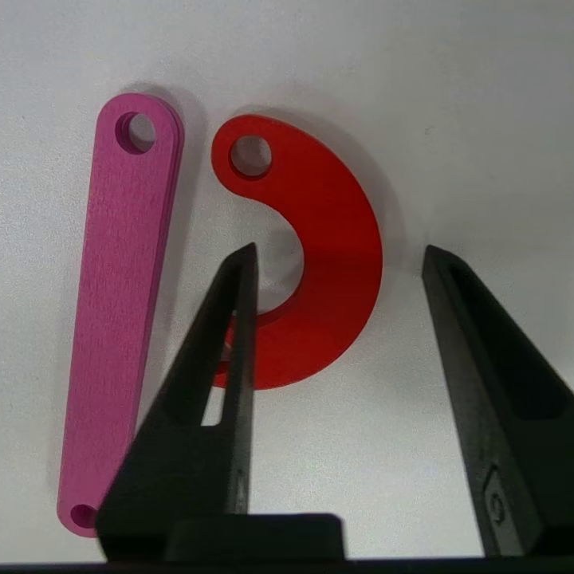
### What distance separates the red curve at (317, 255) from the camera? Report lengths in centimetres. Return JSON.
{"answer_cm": 12.3}

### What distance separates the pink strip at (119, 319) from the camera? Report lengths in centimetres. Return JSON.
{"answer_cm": 13.0}

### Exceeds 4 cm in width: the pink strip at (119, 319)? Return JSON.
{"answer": false}

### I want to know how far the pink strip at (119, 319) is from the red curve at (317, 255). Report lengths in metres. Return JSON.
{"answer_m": 0.053}

